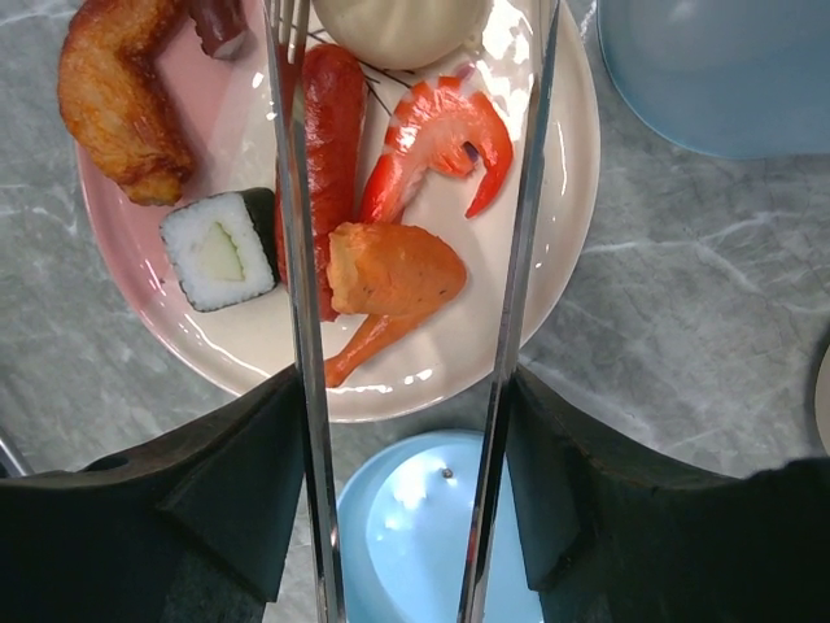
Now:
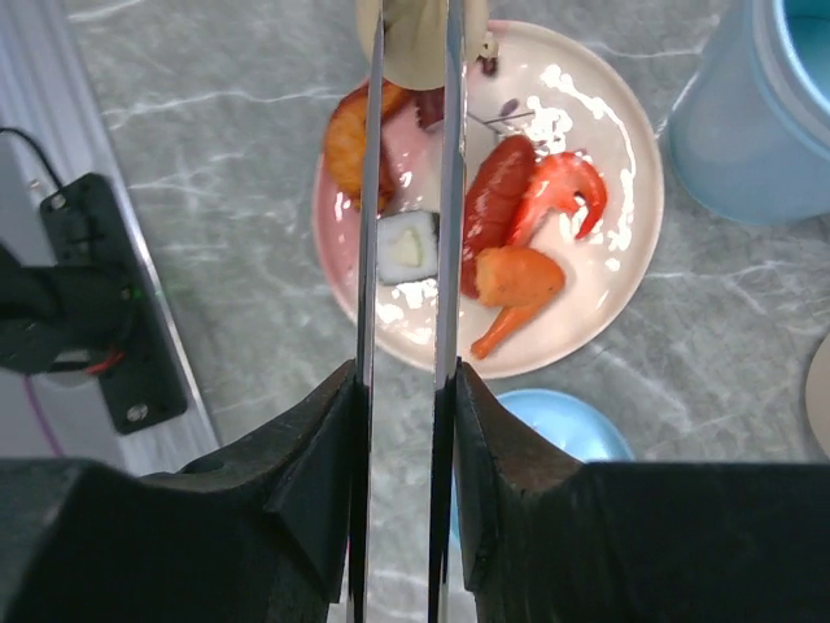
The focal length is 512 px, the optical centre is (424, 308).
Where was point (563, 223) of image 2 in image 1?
[450, 191]
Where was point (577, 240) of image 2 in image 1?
[477, 210]
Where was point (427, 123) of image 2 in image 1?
[213, 46]
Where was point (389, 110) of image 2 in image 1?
[156, 30]
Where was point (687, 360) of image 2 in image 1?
[649, 363]
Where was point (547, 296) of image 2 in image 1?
[440, 300]
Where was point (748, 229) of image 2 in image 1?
[730, 166]
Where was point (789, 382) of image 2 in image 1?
[790, 381]
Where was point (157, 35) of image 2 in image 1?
out of view
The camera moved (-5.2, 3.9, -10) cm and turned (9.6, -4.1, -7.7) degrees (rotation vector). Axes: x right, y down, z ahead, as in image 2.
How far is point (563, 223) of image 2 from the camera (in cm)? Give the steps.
Same point in image 1: (450, 191)
Lens distortion: small
With the camera's turn undone = (450, 191) rotated by (-9.6, 4.1, 7.7) degrees = (495, 285)
Shift in x = 495 − 563 = -68 px
Pixels from centre = 495 − 424 = 71 px
Depth = (focal length × move right − pixels from centre × move ahead) ÷ shift = (512 × (-5.2) − 71 × (-10)) ÷ (-68) = (-2662.4 − (-710)) ÷ (-68) = -1952.4 ÷ (-68) = 28.7 cm
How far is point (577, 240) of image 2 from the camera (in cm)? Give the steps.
Same point in image 1: (477, 210)
Lens distortion: small
With the camera's turn undone = (477, 210) rotated by (-9.6, 4.1, 7.7) degrees = (520, 307)
Shift in y = 307 − 240 = 67 px
Pixels from centre = 307 − 308 = -1 px
Depth = (focal length × move down − pixels from centre × move ahead) ÷ shift = (512 × 3.9 − (-1) × (-10)) ÷ 67 = (1996.8 − 10) ÷ 67 = 1986.8 ÷ 67 = 29.7 cm
